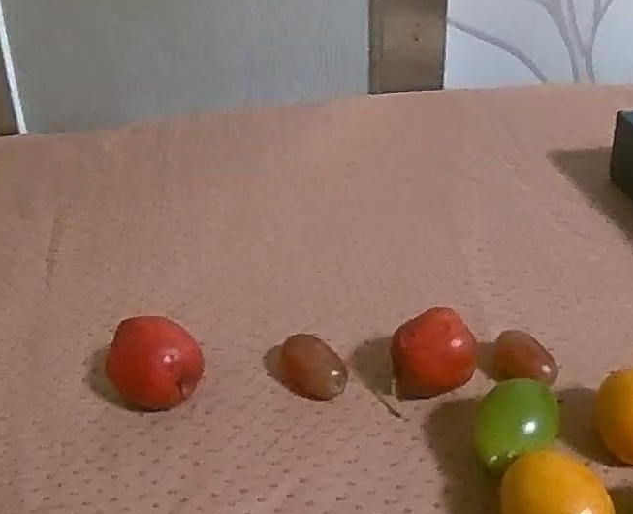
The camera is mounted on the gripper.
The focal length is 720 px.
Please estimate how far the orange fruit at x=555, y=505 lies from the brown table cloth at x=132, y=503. It's about 13.5 cm.
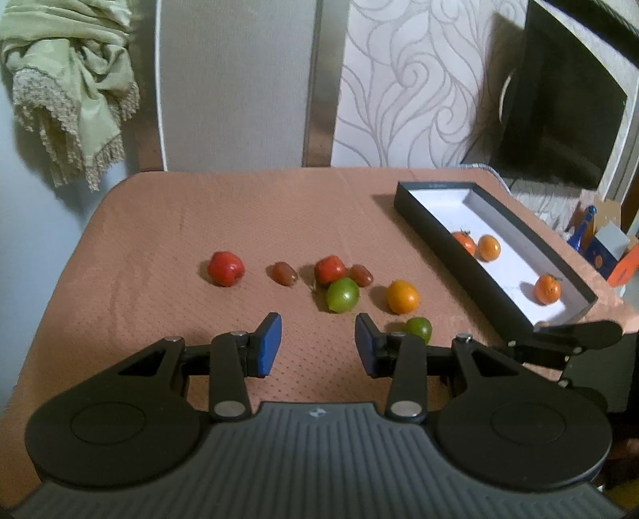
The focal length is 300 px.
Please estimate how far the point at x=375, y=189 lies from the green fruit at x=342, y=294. It's about 27.8 cm.
